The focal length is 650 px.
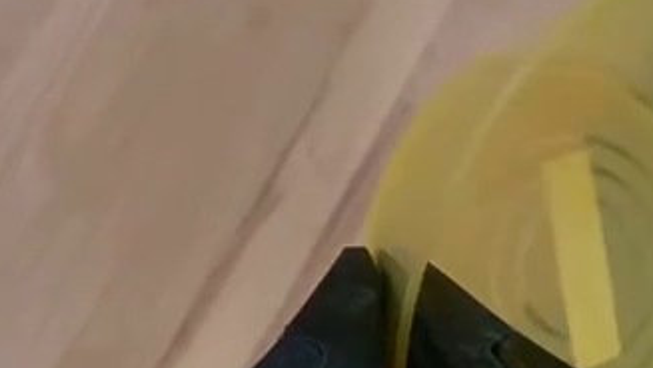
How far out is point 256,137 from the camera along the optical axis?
0.368 metres

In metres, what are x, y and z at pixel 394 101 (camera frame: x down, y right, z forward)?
(-0.054, 0.043, 0.416)

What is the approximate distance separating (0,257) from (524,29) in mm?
373

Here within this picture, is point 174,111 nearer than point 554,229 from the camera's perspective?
No

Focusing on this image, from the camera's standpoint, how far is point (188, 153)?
348 millimetres

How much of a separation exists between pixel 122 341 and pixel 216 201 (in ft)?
0.290

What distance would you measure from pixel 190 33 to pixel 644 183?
0.264m

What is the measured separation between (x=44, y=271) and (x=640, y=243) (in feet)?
0.904

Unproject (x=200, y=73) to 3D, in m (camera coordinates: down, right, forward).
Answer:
(-0.060, -0.068, 0.346)

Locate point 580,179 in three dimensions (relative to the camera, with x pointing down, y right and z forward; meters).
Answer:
(-0.001, 0.050, 0.128)

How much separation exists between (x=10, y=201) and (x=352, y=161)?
19.5 centimetres

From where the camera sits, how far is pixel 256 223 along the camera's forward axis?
0.374 meters

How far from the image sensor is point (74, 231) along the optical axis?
322 mm

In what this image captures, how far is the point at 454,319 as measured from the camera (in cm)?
7.6

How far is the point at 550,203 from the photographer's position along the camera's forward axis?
0.127 m

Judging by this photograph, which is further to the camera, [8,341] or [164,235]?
[164,235]

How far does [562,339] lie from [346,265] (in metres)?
0.059

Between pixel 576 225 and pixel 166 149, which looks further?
pixel 166 149

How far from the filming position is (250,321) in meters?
0.380

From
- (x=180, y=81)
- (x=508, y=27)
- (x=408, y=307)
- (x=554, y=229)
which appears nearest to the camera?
(x=408, y=307)

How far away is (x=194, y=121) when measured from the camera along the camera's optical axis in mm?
347

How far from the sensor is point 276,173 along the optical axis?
14.87 inches

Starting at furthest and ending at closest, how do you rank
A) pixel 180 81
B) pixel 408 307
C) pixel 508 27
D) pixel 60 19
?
pixel 508 27
pixel 180 81
pixel 60 19
pixel 408 307
